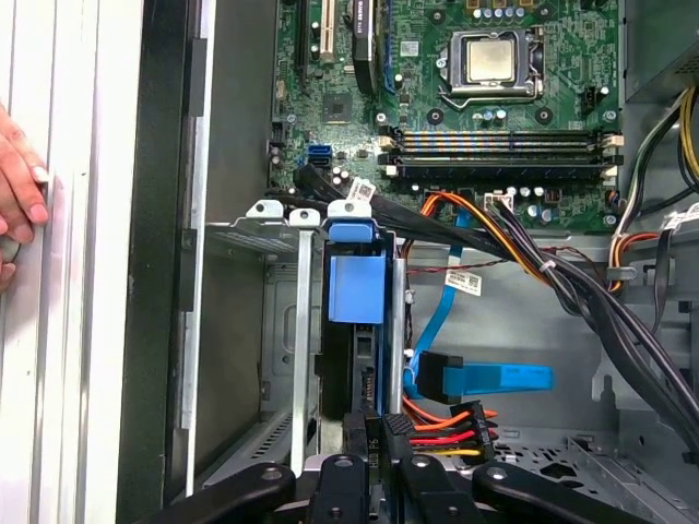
- I want to know how far the drive cage at [297, 328] is from the camera. Report lengths in centimeters. Roughly is fine.
- around 18 centimeters
- In this picture, how far from the camera is the motherboard at [482, 109]? Report lengths in centimeters. Roughly is fine.
- around 31 centimeters
- Estimate how far the motherboard at [482, 109] lies from the spot at pixel [696, 286] in the physical scene. Report lengths in centimeters. Roughly is fine.
- around 17 centimeters
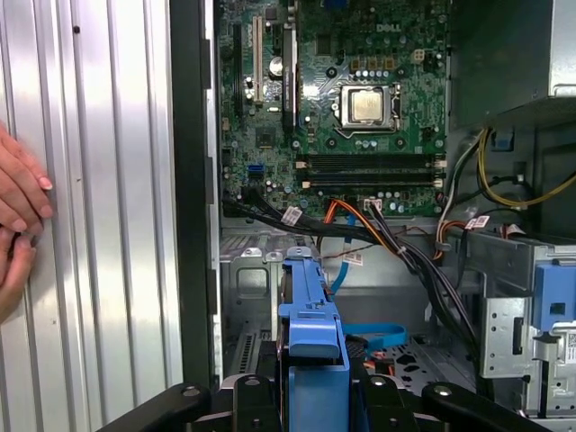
- I want to know how far the disk at [310, 314] is from the camera. Report lengths in centimeters. Roughly is fine.
- around 14 centimeters
- In this picture, how far from the camera is the motherboard at [341, 108]? Report lengths in centimeters. Roughly is fine.
- around 39 centimeters
- Estimate how far the disk at [310, 314] lies from the motherboard at [341, 108] in the physical scene. Report lengths in centimeters. Roughly is fine.
- around 29 centimeters
